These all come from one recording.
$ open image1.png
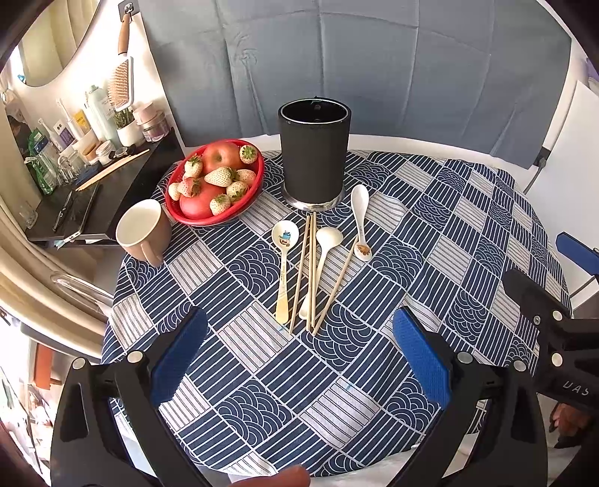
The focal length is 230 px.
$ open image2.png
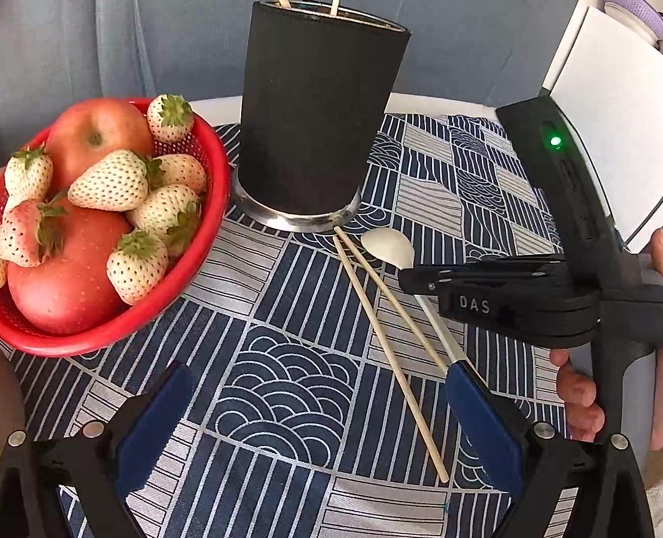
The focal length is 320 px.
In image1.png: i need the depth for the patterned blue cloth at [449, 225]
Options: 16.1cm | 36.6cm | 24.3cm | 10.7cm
36.6cm
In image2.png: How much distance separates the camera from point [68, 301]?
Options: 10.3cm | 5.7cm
10.3cm
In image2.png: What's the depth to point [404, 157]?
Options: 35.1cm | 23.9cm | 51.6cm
35.1cm
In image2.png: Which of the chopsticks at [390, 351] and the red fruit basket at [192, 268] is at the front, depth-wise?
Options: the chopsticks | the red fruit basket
the red fruit basket
